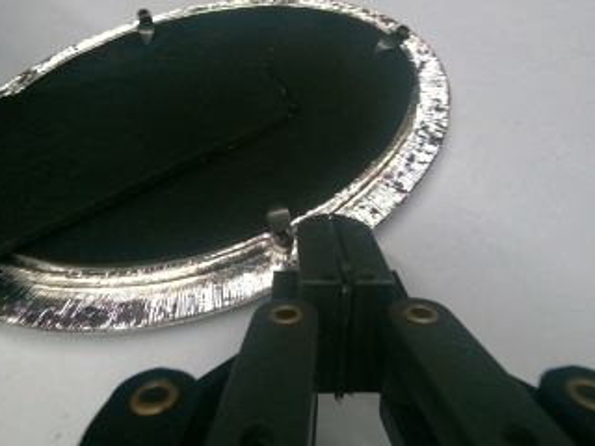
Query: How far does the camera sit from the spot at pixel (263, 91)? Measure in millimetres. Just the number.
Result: 131
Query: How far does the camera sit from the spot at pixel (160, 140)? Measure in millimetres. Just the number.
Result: 116
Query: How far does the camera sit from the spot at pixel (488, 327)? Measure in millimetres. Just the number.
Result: 107
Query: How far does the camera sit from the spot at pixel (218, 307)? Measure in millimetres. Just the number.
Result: 88
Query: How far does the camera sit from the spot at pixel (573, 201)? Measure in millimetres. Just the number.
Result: 127
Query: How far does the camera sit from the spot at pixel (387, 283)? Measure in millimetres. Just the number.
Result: 72
